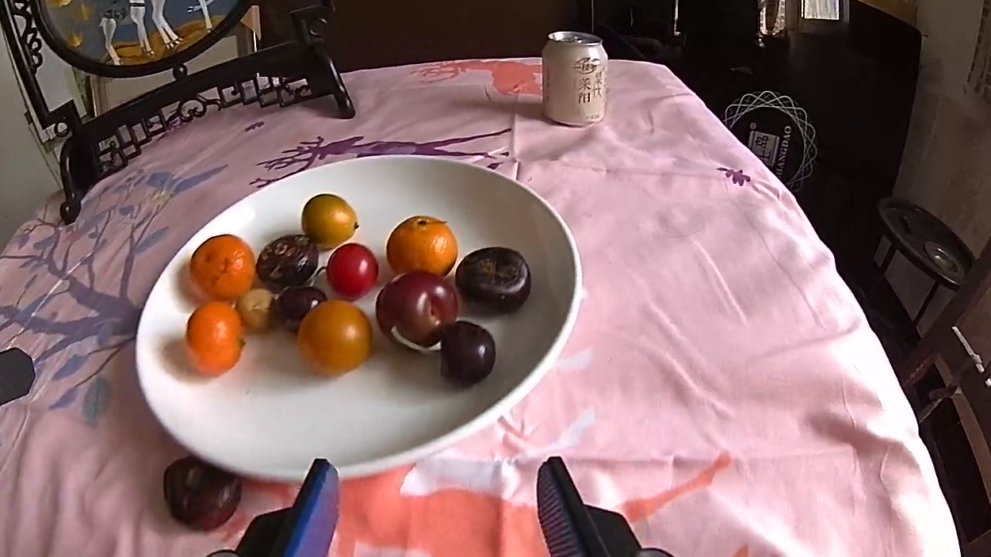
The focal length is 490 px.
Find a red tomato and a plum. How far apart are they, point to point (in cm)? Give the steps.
Red tomato: pixel (353, 269), depth ~ 26.8 cm
Plum: pixel (417, 309), depth ~ 23.0 cm
Offset in the image plane ~ 4.6 cm
Depth offset = 26.8 - 23.0 = 3.8 cm
Distance = sqrt(offset in the image plane**2 + depth offset**2) = sqrt(4.6**2 + 3.8**2) = 6.0 cm
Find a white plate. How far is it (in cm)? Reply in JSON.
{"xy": [304, 422], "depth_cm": 23.0}
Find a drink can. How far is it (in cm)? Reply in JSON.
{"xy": [578, 76], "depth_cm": 39.8}
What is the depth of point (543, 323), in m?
0.24
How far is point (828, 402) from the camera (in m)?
0.20
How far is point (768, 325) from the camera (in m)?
0.24
